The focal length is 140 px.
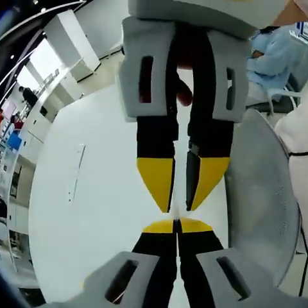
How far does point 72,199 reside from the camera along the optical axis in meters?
0.48

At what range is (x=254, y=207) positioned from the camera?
0.24m

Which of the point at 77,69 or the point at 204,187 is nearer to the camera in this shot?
the point at 204,187

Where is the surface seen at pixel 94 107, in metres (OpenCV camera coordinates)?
(-0.370, -0.275, 0.732)

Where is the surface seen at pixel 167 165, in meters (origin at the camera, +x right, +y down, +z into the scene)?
(0.008, 0.006, 0.078)

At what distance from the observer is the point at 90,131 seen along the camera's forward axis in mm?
629

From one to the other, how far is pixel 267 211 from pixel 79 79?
4703 millimetres

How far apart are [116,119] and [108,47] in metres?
4.61

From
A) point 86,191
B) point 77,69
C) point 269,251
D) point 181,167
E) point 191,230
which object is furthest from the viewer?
point 77,69

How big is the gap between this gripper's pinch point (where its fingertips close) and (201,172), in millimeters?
60

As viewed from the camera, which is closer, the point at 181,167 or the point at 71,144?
the point at 181,167

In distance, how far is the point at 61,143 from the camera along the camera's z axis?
0.69 metres

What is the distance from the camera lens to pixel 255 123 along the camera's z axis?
24.9 centimetres

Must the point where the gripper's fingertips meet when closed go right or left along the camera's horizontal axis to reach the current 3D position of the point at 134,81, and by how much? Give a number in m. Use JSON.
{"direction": "left", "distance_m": 0.028}

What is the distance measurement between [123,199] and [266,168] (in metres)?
0.41

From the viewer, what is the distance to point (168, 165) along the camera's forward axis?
0.08 m

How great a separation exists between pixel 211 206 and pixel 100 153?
44.9cm

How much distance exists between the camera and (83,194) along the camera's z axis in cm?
47.6

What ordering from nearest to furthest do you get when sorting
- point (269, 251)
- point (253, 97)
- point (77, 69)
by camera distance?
1. point (269, 251)
2. point (253, 97)
3. point (77, 69)

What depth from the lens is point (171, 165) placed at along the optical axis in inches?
3.06

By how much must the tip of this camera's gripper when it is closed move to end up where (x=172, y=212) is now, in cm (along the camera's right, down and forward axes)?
(3.2, 10.9, 22.5)

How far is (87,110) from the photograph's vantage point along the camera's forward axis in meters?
0.75

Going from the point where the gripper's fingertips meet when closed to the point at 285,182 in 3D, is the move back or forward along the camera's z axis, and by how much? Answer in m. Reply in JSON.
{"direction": "forward", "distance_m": 0.043}

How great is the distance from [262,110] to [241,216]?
0.79 meters

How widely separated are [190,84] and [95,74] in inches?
148.91

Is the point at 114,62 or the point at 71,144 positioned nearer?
the point at 71,144

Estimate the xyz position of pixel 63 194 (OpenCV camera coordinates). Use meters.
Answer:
(-0.434, 0.185, 0.514)
